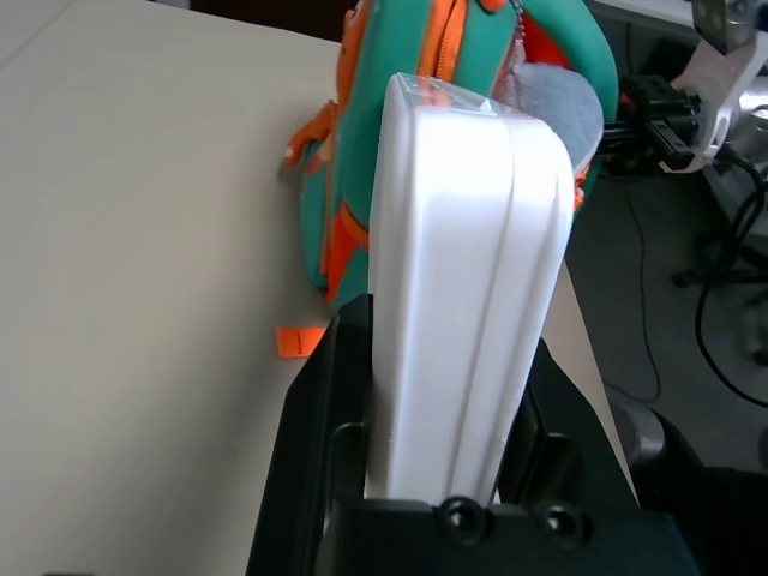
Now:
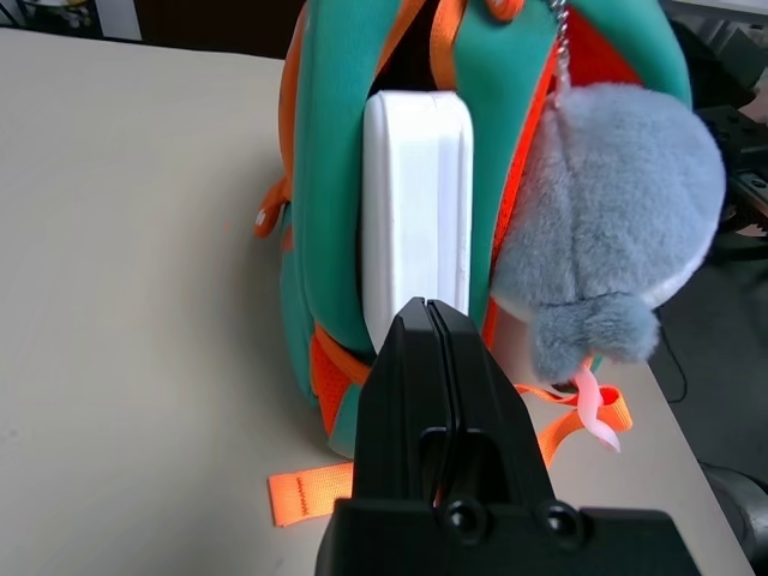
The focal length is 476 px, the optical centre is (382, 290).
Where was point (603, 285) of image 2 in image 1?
hidden
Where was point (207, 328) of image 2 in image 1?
[240, 228]
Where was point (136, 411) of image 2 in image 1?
[186, 274]
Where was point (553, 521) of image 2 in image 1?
on the gripper
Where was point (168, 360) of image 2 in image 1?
[210, 245]
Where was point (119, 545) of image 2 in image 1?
[171, 352]
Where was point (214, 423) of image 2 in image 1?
[241, 289]
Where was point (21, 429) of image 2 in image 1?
[105, 274]
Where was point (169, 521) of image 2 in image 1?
[206, 343]
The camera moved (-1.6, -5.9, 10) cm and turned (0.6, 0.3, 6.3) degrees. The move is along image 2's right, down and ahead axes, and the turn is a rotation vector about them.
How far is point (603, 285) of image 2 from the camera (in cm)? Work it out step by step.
Match in image 1: hidden, so can't triangulate
Estimated depth: about 12.8 cm
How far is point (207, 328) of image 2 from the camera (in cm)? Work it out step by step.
Match in image 1: (240, 228)
Lens distortion: small
With the camera's turn undone = (240, 228) rotated by (-0.6, -0.3, -6.3) degrees = (232, 249)
Parallax in y = 249 - 328 = -79 px
Pixels from centre = 249 - 290 = -41 px
Depth = (focal length * move down - pixels from centre * move ahead) / parallax = (476 * (-5.9) - (-41) * 10) / (-79) = (-2808.4 - (-410)) / (-79) = -2398.4 / (-79) = 30.4 cm
